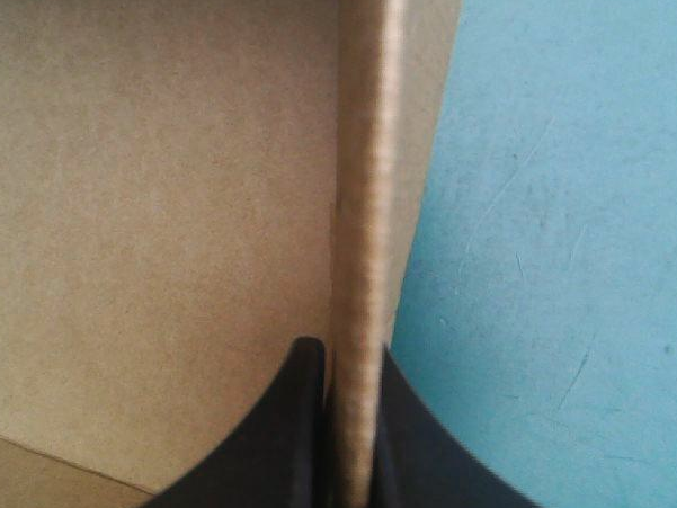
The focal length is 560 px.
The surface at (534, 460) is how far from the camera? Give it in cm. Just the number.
27.2

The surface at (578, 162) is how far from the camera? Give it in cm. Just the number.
28.3

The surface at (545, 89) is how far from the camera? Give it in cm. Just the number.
29.0

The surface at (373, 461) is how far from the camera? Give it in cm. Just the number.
8.1

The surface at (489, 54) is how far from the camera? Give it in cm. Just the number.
29.6

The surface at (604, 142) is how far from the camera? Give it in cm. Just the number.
28.3

